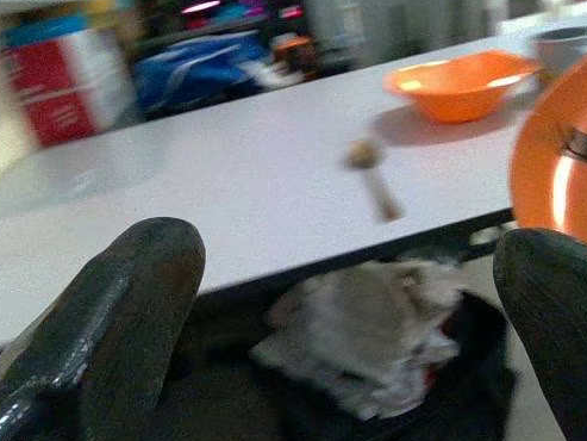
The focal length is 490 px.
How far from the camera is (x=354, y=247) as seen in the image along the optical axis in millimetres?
386

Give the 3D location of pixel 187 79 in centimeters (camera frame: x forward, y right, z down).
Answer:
(101.4, -22.2, -29.7)

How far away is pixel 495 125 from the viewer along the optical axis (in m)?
0.539

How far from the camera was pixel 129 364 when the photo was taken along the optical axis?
72 mm

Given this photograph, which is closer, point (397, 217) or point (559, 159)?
point (559, 159)

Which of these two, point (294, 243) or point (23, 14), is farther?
point (23, 14)

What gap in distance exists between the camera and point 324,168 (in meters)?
0.539

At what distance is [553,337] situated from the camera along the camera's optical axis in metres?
0.080

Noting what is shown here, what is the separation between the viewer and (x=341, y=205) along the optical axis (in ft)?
1.493

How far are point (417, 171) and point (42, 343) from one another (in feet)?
1.485

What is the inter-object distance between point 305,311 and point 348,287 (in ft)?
0.326

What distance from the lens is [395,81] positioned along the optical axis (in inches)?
25.18

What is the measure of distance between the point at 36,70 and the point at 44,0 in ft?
0.476

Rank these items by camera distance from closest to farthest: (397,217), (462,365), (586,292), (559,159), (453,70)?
(586,292)
(559,159)
(397,217)
(453,70)
(462,365)

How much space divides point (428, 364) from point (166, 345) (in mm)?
887

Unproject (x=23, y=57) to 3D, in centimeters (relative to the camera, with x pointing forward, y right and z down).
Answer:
(93.8, -52.4, -31.6)

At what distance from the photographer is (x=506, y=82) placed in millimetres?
522
